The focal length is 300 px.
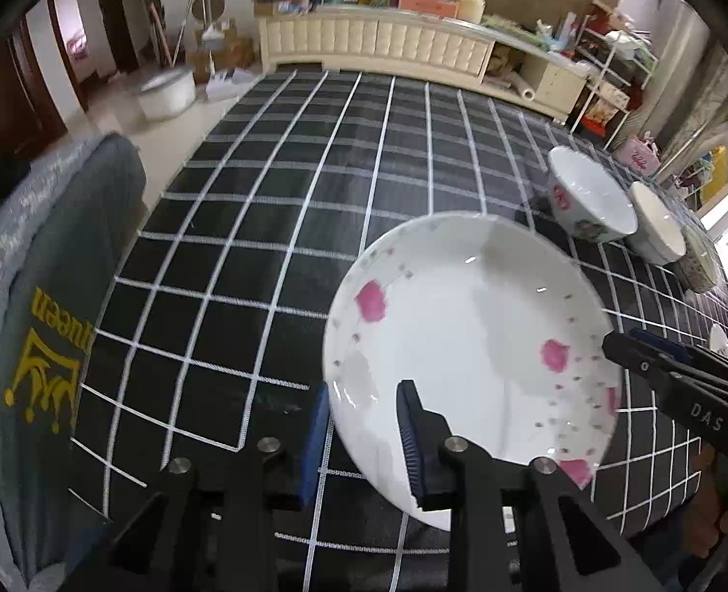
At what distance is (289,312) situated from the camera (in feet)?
0.615

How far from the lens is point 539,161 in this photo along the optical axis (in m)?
0.303

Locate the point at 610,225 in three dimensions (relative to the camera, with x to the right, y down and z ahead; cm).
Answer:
(21.2, -6.3, 18.6)

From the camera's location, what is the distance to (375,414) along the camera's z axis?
142mm

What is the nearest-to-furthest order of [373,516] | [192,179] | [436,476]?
[436,476] < [373,516] < [192,179]

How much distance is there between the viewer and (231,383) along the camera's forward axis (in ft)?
0.535

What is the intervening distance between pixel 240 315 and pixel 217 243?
67 millimetres

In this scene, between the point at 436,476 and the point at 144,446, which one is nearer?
the point at 436,476

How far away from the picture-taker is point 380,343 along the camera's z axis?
0.530 feet

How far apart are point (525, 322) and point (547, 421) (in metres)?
0.069

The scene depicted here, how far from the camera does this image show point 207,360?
0.551 feet

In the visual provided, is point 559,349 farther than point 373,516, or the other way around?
point 559,349

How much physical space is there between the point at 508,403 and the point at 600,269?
0.193 meters

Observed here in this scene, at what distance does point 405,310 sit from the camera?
0.174m

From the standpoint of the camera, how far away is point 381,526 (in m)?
0.131

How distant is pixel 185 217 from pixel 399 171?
0.196 m

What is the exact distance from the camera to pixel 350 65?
3.896 feet

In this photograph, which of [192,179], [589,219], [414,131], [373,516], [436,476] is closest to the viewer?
[436,476]

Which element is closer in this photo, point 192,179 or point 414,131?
point 192,179

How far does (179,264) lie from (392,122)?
0.877 feet

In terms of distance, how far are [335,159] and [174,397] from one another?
24.0cm

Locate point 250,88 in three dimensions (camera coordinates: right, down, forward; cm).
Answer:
(-16.4, -30.4, 33.4)

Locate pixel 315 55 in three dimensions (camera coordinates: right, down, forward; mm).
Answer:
(-242, -1231, 1137)
